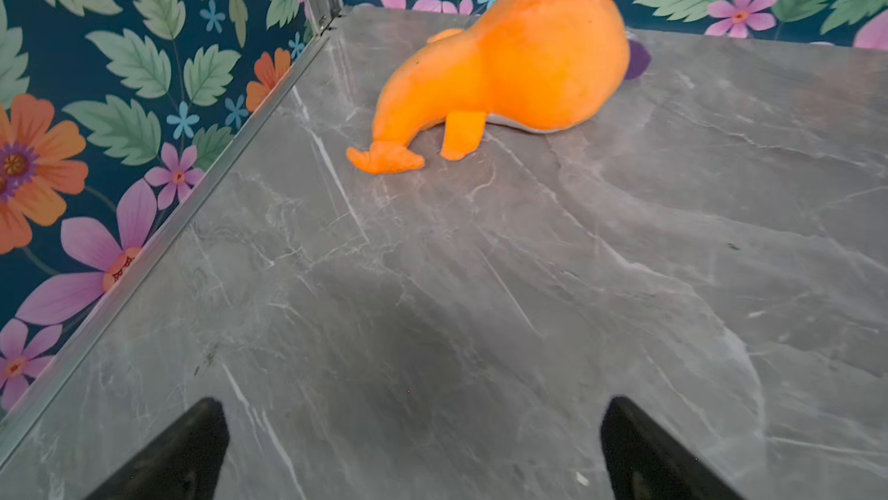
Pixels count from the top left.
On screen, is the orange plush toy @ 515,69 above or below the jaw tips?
above
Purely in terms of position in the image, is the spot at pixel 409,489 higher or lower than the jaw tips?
lower
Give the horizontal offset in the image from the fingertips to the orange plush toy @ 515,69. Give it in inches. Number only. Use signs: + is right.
+2.7
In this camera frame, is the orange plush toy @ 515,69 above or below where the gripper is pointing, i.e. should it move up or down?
up
